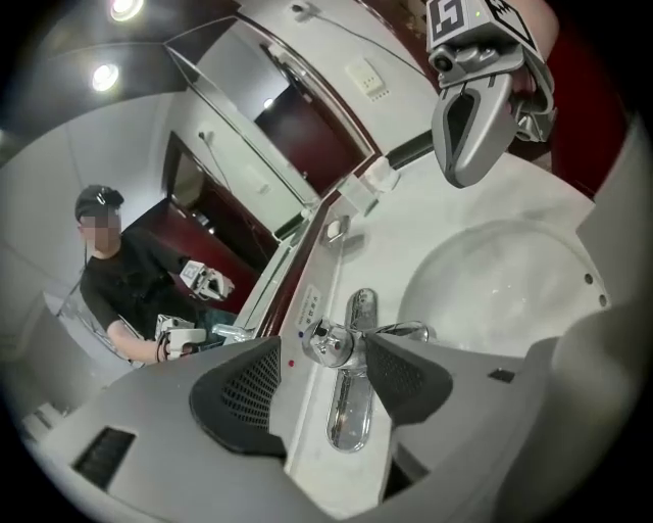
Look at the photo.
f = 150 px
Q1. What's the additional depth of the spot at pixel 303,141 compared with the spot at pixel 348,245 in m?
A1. 0.952m, approximately.

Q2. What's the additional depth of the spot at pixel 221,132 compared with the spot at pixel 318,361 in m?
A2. 0.444m, approximately.

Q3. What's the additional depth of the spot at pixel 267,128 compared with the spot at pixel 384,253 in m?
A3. 1.016m, approximately.

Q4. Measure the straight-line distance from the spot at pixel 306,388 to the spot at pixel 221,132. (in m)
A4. ~1.122m

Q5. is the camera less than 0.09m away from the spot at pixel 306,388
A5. no

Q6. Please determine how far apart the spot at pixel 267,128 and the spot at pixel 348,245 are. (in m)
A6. They're about 1.833m apart.

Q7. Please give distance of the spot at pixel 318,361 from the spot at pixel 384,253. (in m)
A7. Straight line: 0.267m.

